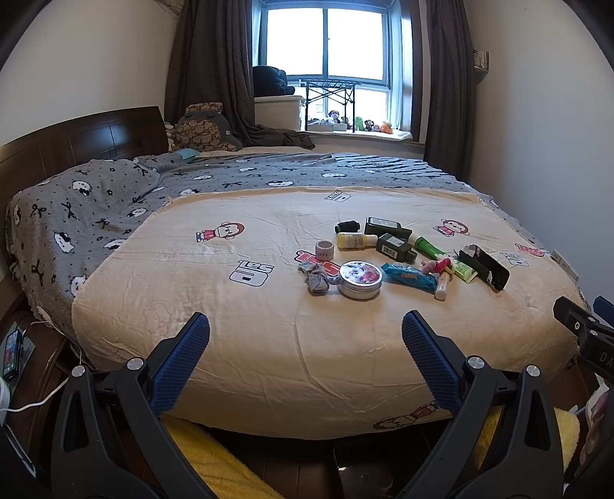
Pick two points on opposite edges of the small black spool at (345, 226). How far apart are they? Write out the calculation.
Real span: about 5.8 cm
Opposite edges: (334, 227), (360, 226)
Span in the image = sqrt((360 - 334)^2 + (227 - 226)^2) = 26 px
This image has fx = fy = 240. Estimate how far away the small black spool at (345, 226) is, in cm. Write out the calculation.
Distance from the camera = focal length * real span / span in the image = 240 * 5.8 / 26 = 53.5 cm
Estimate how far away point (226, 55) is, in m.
1.301
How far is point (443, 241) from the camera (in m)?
0.487
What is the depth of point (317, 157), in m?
1.246
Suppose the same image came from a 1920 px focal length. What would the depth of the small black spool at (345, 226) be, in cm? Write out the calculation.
Distance from the camera = focal length * real span / span in the image = 1920 * 5.8 / 26 = 428.3 cm
